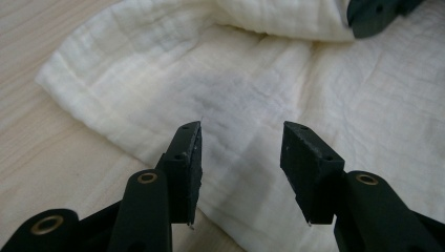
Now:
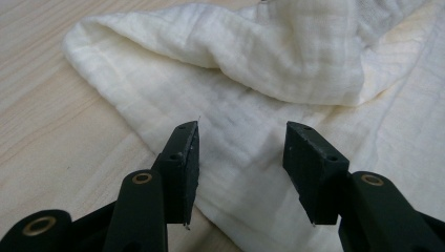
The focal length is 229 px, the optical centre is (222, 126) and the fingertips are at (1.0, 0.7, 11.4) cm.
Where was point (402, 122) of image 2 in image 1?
[374, 125]
